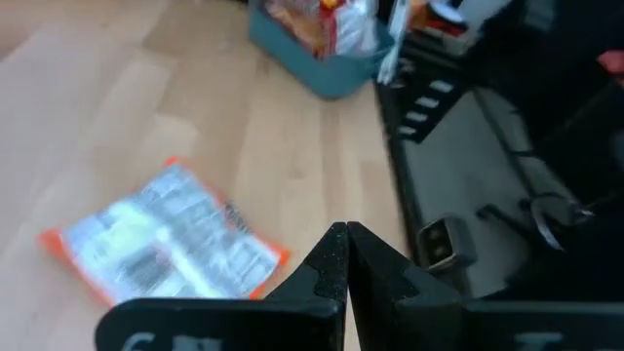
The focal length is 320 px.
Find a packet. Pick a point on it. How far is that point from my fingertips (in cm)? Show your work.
Where the fingertips would meet: at (344, 234), depth ≈ 11.0 cm
Packet: at (161, 245), depth ≈ 22.0 cm
Forward = object depth - fingertip depth = 22.0 - 11.0 = 11.0 cm
Right of the fingertips ≈ -11.8 cm
Down from the fingertips ≈ 2.7 cm
Distance = √(forward² + right² + down²) = √(11.0² + (-11.8)² + 2.7²) = 16.4 cm
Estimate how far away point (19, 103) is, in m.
0.282
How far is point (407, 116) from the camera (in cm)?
71.3
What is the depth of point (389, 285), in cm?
6.4
